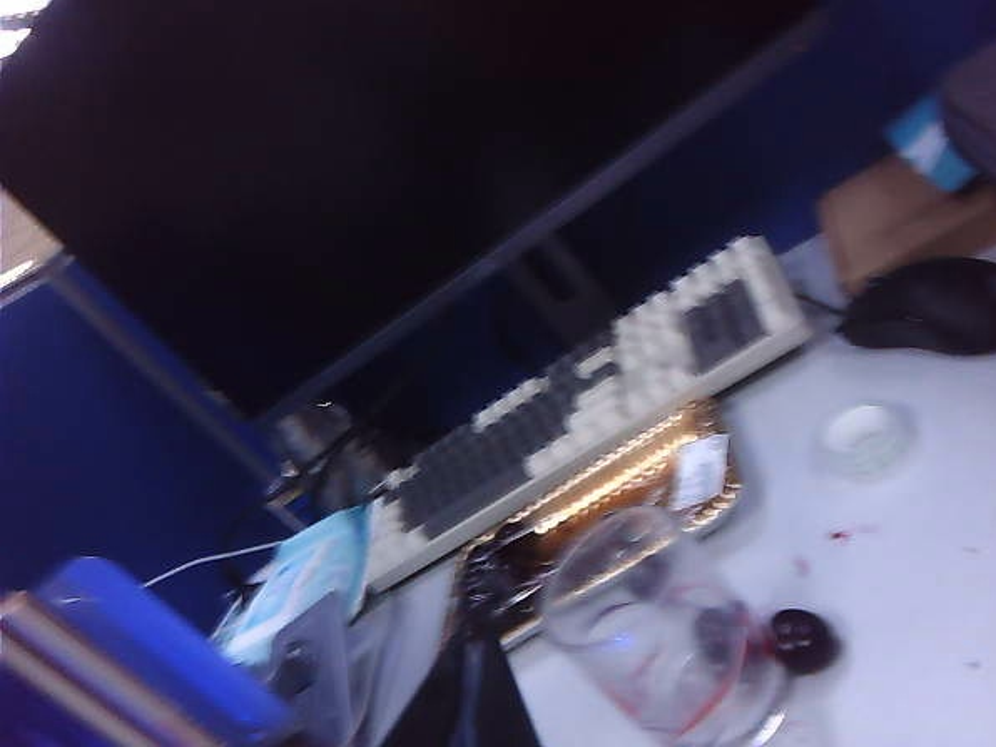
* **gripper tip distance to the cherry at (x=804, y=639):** 0.284 meters.
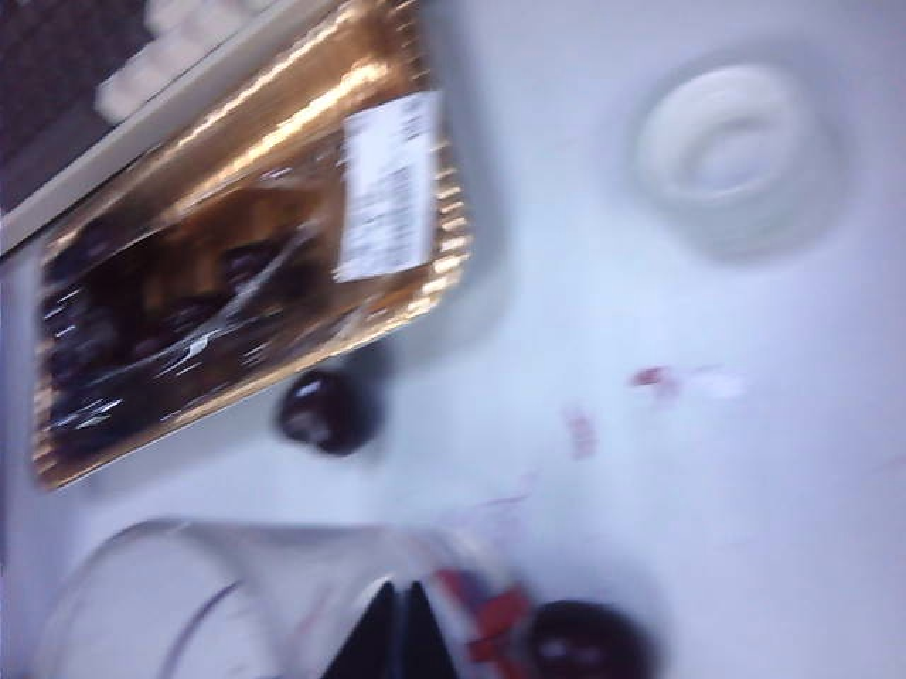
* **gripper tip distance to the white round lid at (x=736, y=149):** 0.139 meters.
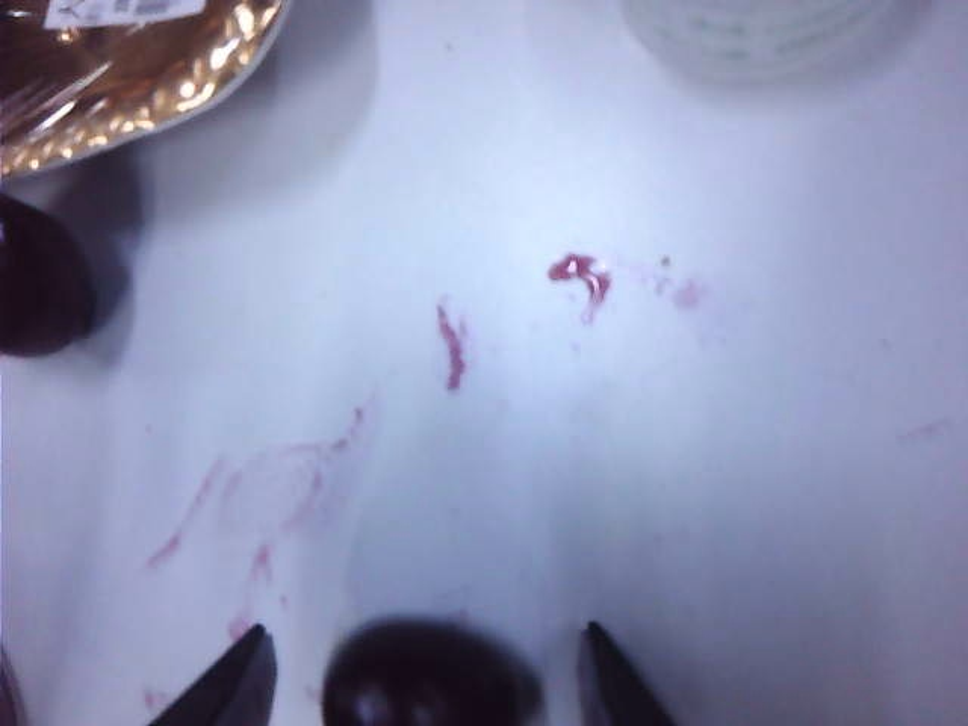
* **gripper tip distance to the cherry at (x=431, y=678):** 0.006 meters.
